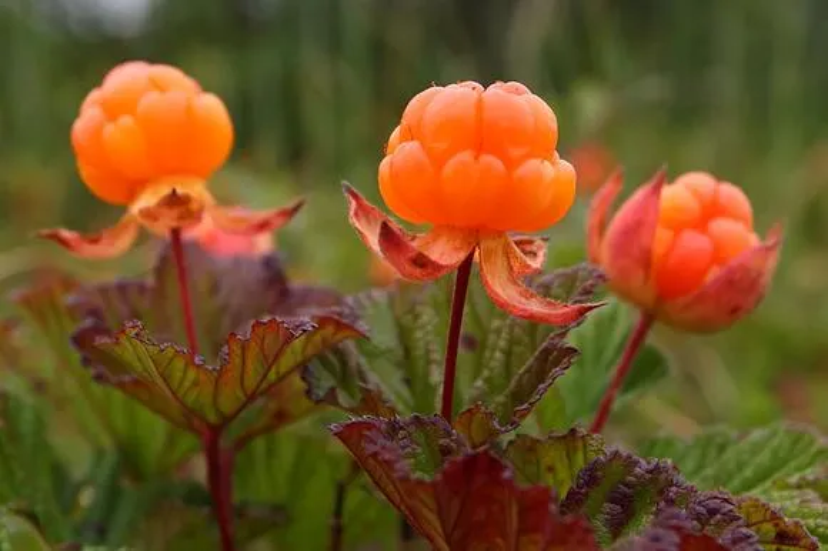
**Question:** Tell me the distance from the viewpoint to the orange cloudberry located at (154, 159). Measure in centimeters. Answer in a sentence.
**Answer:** The orange cloudberry located at (154, 159) appears at a camera distance of 19.7 cm.

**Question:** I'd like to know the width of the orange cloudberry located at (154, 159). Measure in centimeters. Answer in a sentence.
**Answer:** The orange cloudberry located at (154, 159) is approximately 2.0 cm in width.

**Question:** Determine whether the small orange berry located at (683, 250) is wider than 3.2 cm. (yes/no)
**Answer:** No.

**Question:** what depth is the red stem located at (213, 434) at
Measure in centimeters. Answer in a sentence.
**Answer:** In this image, the depth of the red stem located at (213, 434) is roughly 19.3 cm.

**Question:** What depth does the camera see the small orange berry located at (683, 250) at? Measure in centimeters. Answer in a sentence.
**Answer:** The camera is separated from the small orange berry located at (683, 250) by 20.0 cm.

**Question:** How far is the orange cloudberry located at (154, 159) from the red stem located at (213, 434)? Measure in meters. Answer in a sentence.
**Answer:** In the real scene, the orange cloudberry located at (154, 159) and the red stem located at (213, 434) are separated by 0.031 m, point to point.

